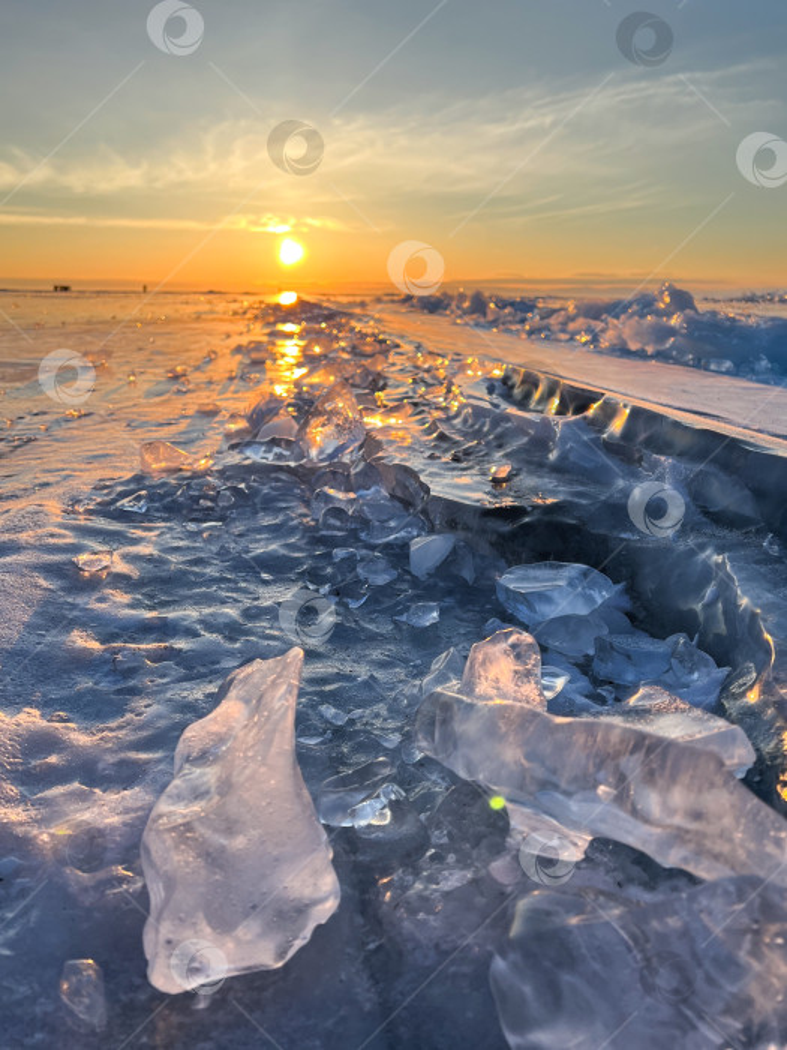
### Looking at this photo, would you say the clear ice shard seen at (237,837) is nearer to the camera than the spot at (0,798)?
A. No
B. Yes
B. Yes

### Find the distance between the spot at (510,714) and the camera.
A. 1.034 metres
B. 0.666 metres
B. 0.666 metres

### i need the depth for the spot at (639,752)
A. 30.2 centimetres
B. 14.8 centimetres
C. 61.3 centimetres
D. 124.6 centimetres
C. 61.3 centimetres

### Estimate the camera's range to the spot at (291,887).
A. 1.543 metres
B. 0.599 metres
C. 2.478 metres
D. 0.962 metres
B. 0.599 metres

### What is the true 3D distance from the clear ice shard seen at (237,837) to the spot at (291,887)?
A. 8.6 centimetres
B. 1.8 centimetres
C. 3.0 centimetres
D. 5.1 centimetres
D. 5.1 centimetres

